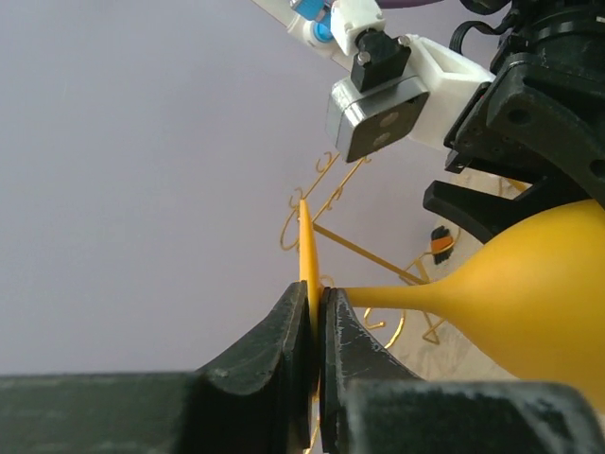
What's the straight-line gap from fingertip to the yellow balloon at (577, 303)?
roughly 92 mm
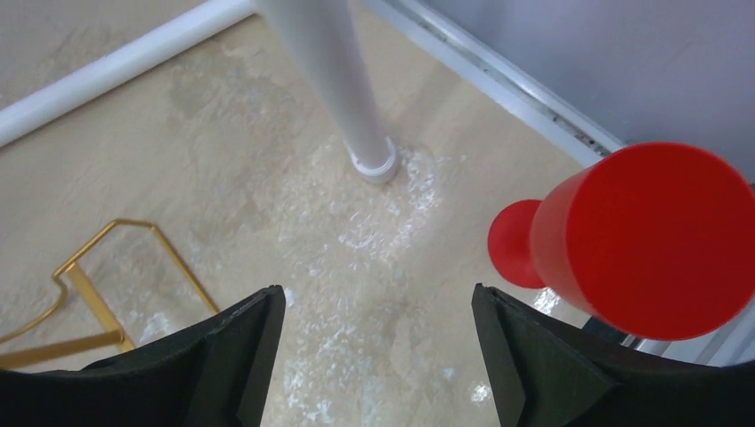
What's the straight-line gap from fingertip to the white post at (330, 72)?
roughly 93 mm
